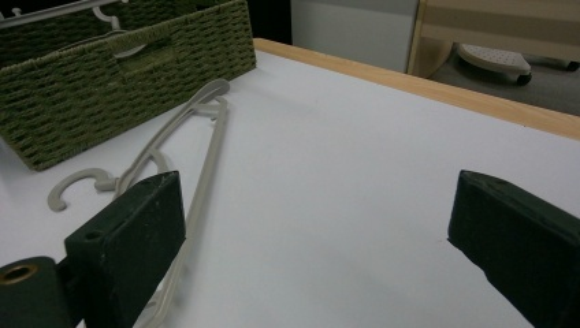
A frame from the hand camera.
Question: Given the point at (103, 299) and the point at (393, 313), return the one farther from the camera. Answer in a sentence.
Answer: Comparing the point at (393, 313) and the point at (103, 299), the more distant object is the point at (393, 313).

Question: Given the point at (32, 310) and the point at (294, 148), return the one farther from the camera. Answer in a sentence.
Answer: Comparing the point at (294, 148) and the point at (32, 310), the more distant object is the point at (294, 148).

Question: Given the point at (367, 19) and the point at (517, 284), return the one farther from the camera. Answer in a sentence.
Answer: Comparing the point at (517, 284) and the point at (367, 19), the more distant object is the point at (367, 19).

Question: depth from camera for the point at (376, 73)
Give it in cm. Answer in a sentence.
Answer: The point at (376, 73) has a depth from the camera of 53.8 centimetres.

